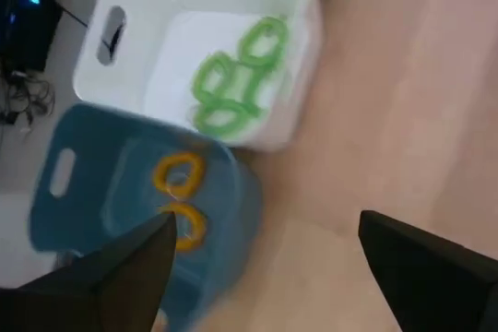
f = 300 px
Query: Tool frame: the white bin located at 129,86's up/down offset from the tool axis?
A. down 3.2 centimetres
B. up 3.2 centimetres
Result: B
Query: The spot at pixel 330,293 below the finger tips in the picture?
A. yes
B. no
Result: A
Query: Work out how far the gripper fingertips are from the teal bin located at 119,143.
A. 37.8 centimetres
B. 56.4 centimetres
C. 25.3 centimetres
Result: C
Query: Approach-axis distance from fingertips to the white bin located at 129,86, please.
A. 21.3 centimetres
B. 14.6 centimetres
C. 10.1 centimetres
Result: A
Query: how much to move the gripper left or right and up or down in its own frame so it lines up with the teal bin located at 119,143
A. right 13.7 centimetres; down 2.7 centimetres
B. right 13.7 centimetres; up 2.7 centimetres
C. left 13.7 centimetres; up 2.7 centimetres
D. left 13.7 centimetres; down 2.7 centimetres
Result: D
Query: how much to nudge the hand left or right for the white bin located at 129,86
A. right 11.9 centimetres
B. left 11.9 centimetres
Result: B
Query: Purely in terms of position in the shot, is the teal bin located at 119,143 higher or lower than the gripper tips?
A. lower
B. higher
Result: B
